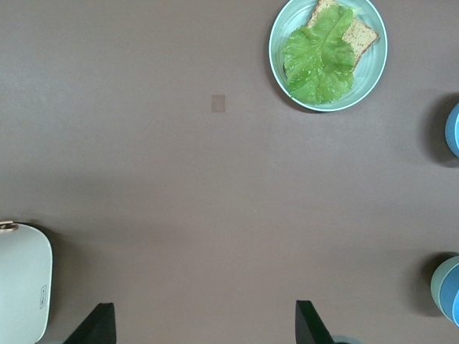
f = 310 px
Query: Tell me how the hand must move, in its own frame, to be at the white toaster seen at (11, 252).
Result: left 31.2 cm, down 5.3 cm and forward 28.5 cm
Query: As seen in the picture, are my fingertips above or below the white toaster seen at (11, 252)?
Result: below
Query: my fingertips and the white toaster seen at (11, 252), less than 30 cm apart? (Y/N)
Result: N
